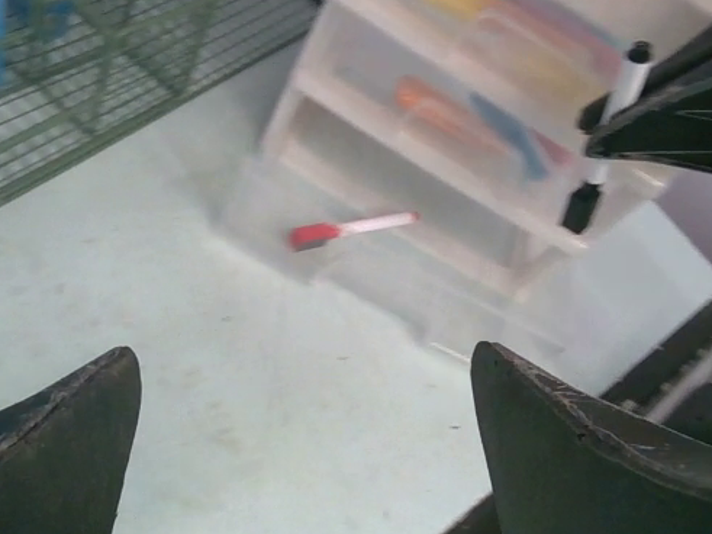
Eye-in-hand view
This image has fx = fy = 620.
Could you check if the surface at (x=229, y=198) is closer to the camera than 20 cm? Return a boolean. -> false
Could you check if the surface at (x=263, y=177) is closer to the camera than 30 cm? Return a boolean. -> false
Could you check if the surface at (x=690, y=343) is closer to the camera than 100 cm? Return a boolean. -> true
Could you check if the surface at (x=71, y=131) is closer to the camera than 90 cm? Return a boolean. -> true
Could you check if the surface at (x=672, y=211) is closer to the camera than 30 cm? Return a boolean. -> false
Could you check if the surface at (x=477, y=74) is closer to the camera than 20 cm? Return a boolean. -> false
